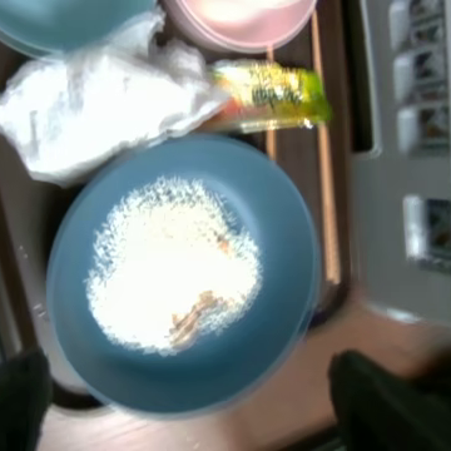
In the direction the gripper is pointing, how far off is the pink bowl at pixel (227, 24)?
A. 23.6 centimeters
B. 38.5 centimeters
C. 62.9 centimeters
A
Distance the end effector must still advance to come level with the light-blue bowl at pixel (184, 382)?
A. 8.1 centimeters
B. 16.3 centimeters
B
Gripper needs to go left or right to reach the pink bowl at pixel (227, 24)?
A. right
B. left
A
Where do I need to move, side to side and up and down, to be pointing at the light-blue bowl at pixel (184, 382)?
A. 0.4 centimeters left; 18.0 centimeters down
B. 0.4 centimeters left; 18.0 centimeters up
A
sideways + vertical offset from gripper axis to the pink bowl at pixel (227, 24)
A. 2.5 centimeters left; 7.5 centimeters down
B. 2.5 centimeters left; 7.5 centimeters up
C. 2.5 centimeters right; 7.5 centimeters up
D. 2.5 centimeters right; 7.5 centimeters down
C
